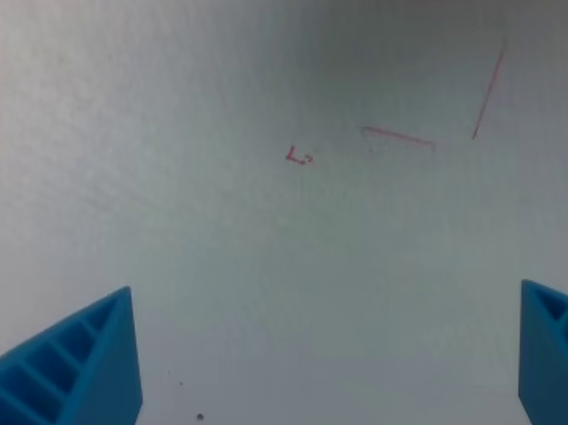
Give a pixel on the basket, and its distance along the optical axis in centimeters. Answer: not visible
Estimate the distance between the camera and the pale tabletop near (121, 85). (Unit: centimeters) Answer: 42.3cm
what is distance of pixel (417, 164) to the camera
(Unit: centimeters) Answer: 42.9cm
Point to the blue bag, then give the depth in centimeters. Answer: no blue bag in this image
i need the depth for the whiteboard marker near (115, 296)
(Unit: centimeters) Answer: not in this picture
